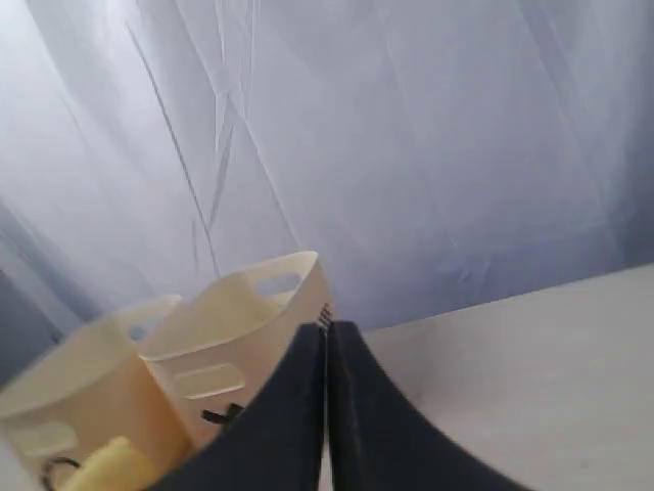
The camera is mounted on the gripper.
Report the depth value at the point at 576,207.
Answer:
73.5 centimeters
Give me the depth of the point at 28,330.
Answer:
115.3 centimeters
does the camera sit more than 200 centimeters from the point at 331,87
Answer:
no
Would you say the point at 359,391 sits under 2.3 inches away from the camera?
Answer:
no
